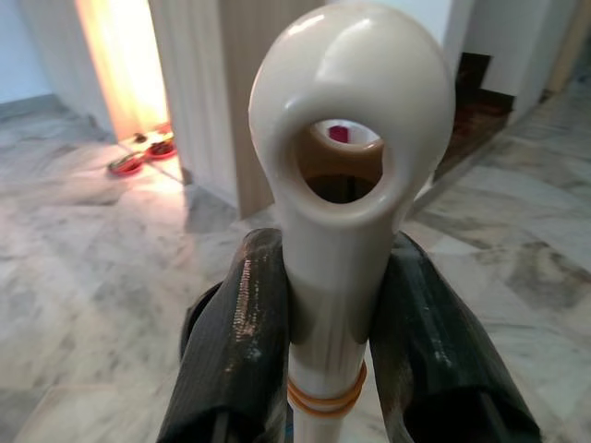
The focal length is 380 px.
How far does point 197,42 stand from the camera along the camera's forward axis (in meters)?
1.110

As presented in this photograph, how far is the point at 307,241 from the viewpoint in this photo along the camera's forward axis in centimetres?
6.6

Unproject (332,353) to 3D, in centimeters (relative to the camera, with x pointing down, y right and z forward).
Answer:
(3.1, 0.8, 8.8)

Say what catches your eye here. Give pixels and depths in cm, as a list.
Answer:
- cream broom handle [340,175]: 7.2 cm

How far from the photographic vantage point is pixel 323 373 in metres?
0.093

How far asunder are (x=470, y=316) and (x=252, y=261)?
1.62 inches

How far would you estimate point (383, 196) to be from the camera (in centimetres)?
6.0

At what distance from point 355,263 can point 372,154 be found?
0.020m

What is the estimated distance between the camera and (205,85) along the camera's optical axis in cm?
117.5

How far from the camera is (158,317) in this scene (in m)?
1.016

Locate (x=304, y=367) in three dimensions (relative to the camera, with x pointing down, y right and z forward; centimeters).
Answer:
(3.6, 0.1, 9.3)

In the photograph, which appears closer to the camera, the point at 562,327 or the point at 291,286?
the point at 291,286

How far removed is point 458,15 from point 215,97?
724 millimetres

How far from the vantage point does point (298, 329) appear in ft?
0.274

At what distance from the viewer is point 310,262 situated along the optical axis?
0.068m

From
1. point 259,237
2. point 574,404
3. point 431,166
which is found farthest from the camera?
point 574,404

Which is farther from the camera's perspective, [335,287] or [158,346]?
[158,346]
